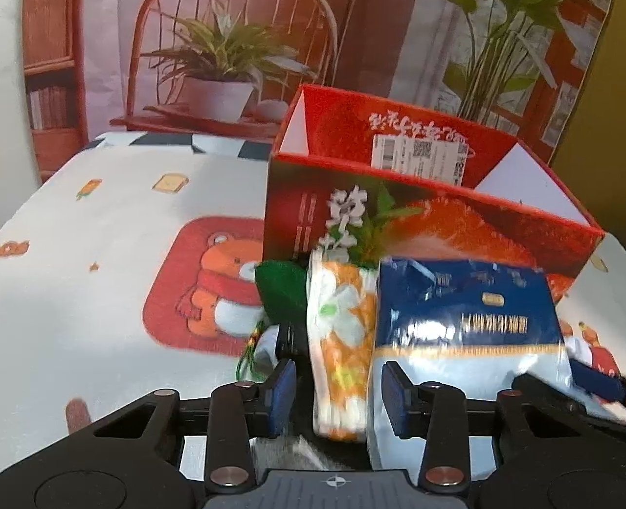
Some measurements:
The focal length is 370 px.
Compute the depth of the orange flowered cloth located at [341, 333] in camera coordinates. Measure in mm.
208
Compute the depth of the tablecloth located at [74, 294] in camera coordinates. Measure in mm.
286
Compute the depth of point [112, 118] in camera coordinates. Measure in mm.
688
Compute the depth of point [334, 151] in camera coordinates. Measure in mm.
473
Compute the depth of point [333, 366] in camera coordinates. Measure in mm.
192
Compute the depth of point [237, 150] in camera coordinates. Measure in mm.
549
